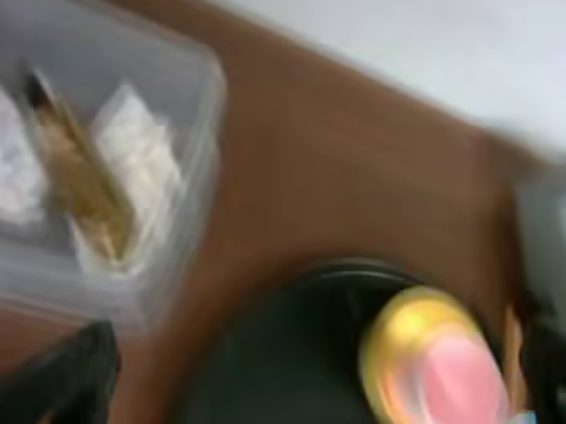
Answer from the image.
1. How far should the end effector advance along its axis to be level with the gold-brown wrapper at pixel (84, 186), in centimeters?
About 21.5 centimeters.
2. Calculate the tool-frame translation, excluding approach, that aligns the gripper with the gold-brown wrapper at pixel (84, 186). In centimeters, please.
To center the gold-brown wrapper at pixel (84, 186) on the tool axis, the gripper moves 18.3 centimeters to the left and 6.2 centimeters down.
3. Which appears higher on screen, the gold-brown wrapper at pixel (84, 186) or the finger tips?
The gold-brown wrapper at pixel (84, 186) is higher in the image.
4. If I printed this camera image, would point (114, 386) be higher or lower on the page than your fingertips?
Point (114, 386) is lower in the camera image.
